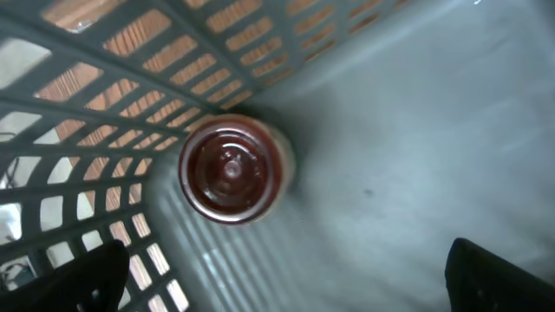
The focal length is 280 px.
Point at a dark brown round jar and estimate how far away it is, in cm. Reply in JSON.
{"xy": [220, 159], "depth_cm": 17.5}
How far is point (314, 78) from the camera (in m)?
0.236
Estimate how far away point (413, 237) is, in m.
0.230
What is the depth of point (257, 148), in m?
0.164
